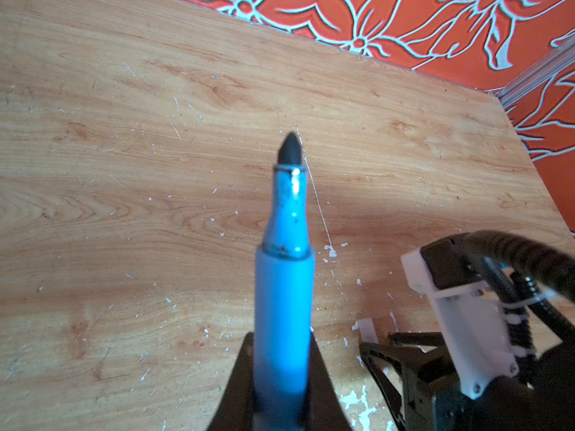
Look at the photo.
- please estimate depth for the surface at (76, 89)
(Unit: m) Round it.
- 0.25 meters
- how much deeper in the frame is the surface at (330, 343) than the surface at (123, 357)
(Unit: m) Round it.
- 0.07 meters
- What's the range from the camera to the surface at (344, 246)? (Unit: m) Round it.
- 0.30 meters
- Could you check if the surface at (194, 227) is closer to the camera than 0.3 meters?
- yep
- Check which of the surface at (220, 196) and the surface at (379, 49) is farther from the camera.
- the surface at (379, 49)
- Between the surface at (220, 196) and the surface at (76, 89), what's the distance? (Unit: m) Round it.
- 0.19 meters
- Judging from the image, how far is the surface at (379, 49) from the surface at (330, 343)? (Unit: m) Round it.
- 0.53 meters
